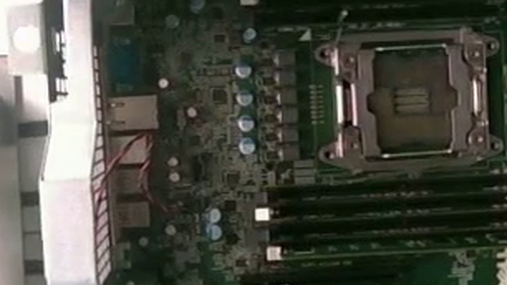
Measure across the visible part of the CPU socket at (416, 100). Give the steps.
Physical size: about 8.3 cm
Edges: (337, 103), (486, 98)
Apparent size = sqrt((486 - 337)^2 + (103 - 98)^2) = 149 px
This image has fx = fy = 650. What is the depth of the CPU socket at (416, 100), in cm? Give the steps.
Distance from the camera = focal length * physical size / apparent size = 650 * 8.3 / 149 = 36.2 cm
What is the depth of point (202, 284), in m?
0.362
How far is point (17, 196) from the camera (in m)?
0.374
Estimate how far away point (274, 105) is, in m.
0.357
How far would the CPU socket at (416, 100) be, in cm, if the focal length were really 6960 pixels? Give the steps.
Distance from the camera = focal length * physical size / apparent size = 6960 * 8.3 / 149 = 387.7 cm
